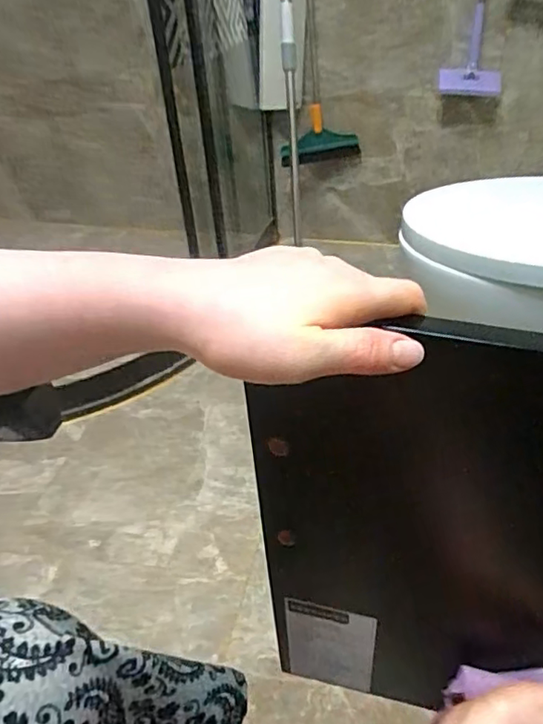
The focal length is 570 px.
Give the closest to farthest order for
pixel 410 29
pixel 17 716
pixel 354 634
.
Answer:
pixel 17 716, pixel 354 634, pixel 410 29

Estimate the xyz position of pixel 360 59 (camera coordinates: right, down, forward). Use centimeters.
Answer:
(24.3, -76.1, 147.7)

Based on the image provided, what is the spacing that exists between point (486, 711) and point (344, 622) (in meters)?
0.136

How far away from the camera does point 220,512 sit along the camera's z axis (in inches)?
40.13

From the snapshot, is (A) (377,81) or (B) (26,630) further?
(A) (377,81)

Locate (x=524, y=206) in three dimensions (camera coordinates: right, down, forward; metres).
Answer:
(0.459, -0.276, 0.984)

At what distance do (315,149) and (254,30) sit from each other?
321 millimetres

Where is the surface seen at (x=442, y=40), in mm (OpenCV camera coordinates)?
(432, -783, 1397)

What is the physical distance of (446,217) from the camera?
3.195ft

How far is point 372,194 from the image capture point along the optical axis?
5.681 feet

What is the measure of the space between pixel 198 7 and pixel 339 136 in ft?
1.631

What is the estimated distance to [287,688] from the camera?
75.4cm

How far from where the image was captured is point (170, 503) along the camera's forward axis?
1049 millimetres

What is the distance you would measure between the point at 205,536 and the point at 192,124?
4.517 ft

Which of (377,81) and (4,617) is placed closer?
(4,617)

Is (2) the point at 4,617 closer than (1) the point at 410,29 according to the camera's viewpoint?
Yes

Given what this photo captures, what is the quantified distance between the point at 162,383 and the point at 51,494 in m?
0.327

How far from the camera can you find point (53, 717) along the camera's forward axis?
325 millimetres

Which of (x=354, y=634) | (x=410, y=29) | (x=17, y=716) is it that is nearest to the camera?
(x=17, y=716)

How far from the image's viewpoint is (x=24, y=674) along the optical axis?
0.322 m

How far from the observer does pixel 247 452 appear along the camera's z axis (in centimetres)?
113.4

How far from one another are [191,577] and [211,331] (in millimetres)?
753

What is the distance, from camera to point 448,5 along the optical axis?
1336 mm
